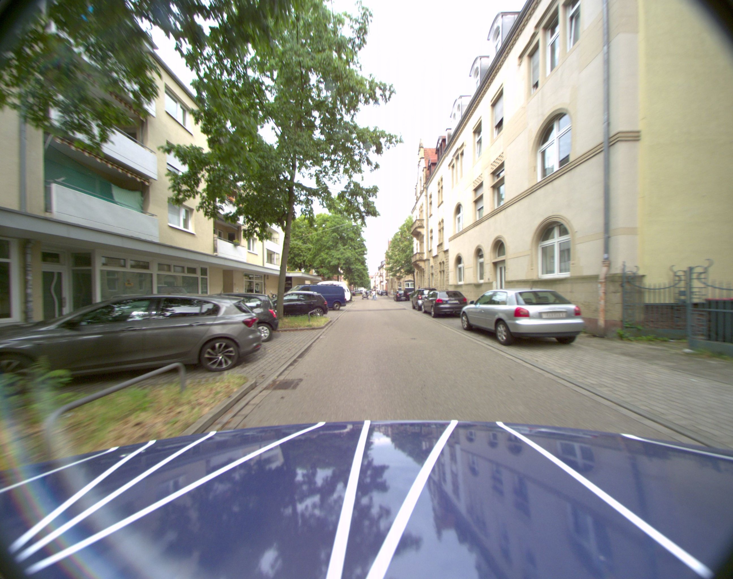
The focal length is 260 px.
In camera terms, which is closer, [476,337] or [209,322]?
[209,322]

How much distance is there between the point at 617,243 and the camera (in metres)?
6.72

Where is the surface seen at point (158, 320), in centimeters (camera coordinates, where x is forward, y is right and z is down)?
(477, -388, 52)

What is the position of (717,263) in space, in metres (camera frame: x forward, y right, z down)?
(6.50, 8.83, -0.73)

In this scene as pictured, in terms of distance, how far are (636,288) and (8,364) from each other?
1224 cm

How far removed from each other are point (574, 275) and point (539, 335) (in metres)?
3.99

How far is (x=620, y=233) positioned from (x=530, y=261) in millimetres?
3723

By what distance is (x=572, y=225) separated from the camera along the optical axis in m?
8.19

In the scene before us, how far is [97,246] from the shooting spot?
790 cm

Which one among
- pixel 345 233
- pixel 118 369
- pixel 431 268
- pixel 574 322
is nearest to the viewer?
pixel 118 369

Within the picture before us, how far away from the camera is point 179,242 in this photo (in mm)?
13226

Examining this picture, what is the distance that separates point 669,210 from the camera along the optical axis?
6479 mm

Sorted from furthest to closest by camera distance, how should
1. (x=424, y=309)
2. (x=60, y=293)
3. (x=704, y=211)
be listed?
(x=424, y=309), (x=60, y=293), (x=704, y=211)

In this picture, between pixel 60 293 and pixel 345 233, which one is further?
pixel 345 233

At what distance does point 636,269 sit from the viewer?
261 inches

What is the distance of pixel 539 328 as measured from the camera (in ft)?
18.7

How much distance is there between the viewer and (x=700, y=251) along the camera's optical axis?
6.50 meters

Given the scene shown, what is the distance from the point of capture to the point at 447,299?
12.5m

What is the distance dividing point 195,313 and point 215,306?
13.9 inches

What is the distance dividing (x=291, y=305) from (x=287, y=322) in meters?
1.59

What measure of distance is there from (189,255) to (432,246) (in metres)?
21.2

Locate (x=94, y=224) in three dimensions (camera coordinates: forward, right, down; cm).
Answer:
(879, -934, -232)

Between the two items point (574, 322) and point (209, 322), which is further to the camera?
point (574, 322)
